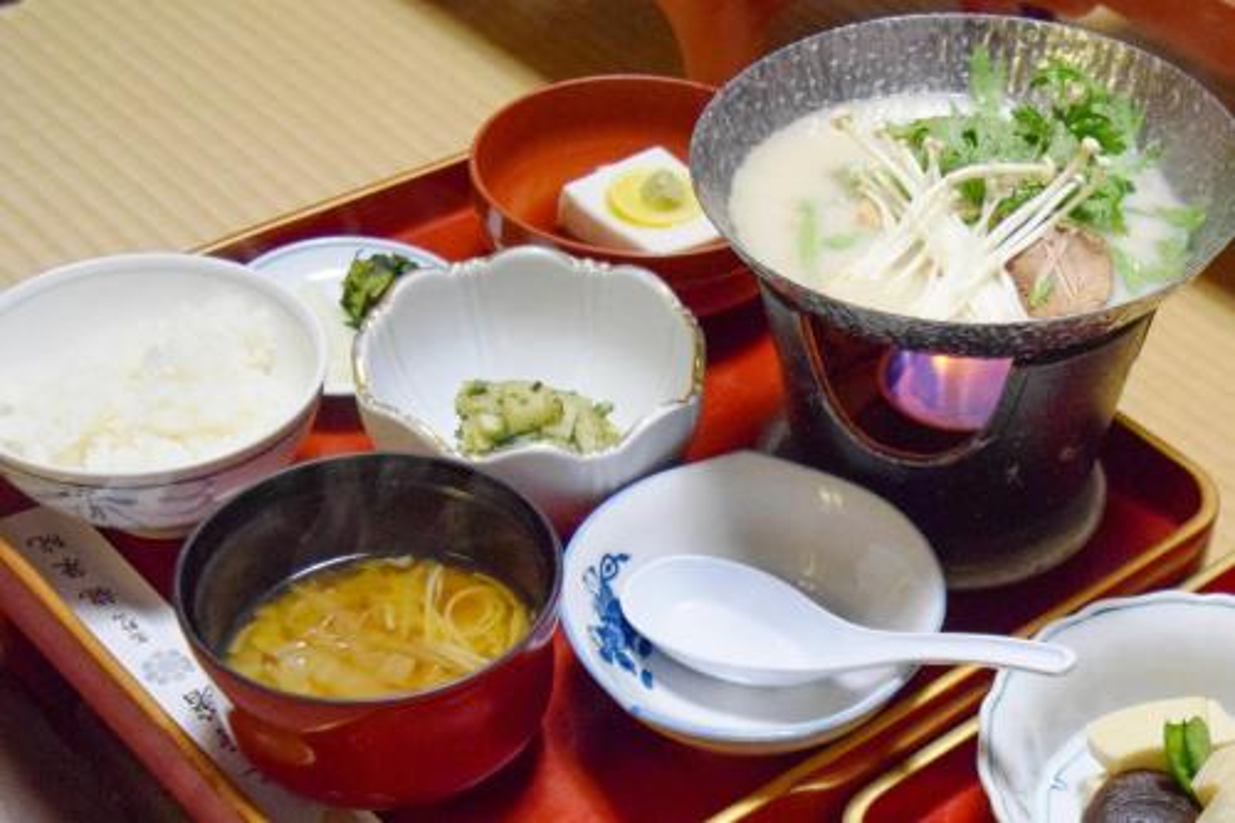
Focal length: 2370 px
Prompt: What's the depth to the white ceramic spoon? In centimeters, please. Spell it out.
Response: seventy-three centimetres

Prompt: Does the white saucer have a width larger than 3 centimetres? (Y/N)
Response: Y

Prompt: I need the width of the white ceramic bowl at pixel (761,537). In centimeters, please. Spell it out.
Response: twelve centimetres

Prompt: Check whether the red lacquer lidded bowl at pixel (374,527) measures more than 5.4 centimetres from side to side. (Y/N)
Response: Y

